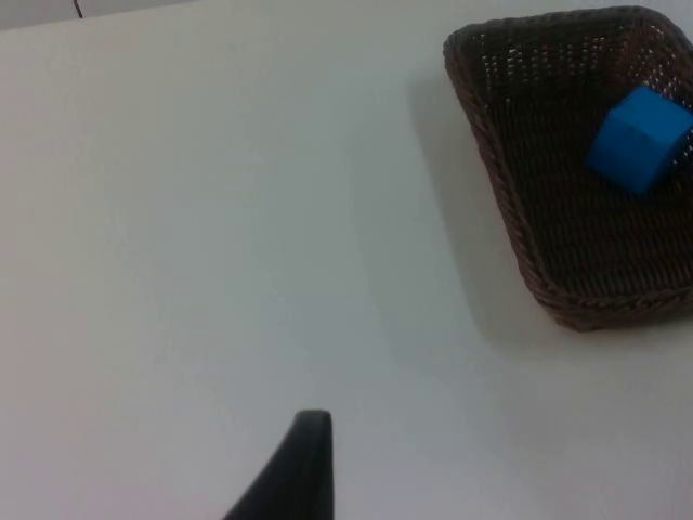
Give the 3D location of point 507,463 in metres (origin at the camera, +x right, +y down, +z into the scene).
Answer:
(0.093, 0.114, 0.399)

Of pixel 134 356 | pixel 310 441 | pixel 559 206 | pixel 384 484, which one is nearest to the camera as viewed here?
pixel 310 441

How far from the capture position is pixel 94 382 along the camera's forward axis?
432mm

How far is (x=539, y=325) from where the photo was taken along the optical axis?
45.7 centimetres

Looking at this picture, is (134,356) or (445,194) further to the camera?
(445,194)

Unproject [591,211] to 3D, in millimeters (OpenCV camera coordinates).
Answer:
(182, -45, 504)

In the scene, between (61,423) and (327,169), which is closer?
(61,423)

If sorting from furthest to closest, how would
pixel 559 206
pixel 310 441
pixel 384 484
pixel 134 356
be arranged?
pixel 559 206
pixel 134 356
pixel 384 484
pixel 310 441

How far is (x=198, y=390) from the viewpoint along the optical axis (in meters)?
0.429

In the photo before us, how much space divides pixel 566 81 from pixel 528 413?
1.021 ft

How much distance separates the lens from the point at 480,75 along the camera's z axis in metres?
0.565

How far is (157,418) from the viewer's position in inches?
16.42

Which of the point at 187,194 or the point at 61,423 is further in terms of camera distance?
the point at 187,194

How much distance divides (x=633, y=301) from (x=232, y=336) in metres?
0.256

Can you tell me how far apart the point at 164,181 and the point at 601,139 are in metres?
0.343

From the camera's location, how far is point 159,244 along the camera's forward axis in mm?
502

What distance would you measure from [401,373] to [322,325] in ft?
0.212

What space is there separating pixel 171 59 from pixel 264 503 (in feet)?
1.978

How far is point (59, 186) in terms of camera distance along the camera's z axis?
539mm

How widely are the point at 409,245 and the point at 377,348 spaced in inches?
3.66

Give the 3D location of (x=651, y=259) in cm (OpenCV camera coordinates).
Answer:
(21.4, -0.9, 47.8)

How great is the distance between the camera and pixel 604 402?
423 millimetres

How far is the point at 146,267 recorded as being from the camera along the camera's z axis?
1.606 feet
